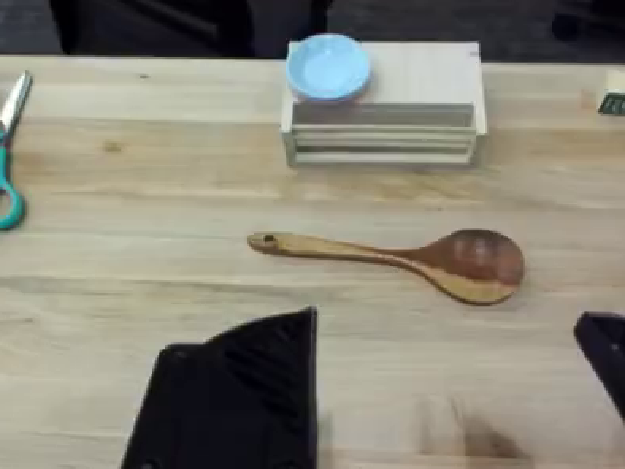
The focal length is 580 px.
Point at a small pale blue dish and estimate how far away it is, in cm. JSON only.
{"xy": [329, 59], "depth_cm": 53.9}
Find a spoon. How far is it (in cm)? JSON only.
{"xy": [470, 262], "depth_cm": 50.0}
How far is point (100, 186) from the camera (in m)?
0.565
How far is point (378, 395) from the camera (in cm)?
46.6
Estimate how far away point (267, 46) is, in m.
1.071
